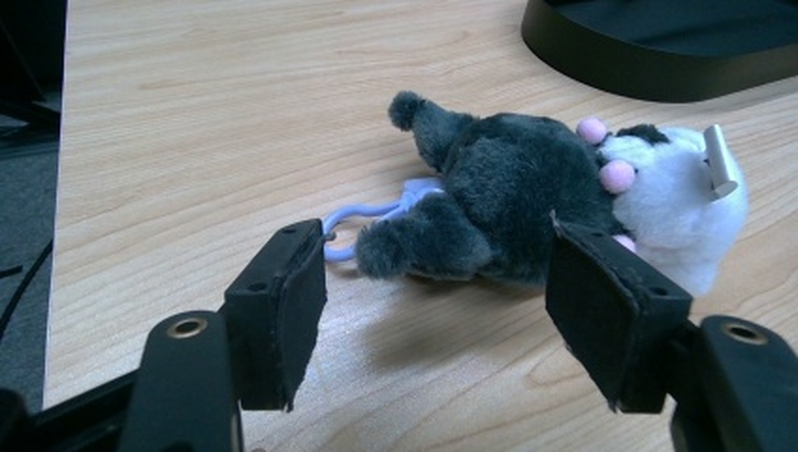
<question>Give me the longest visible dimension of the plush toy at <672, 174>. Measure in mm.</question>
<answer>~61 millimeters</answer>
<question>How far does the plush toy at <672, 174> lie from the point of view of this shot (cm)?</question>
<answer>~12.6 centimeters</answer>
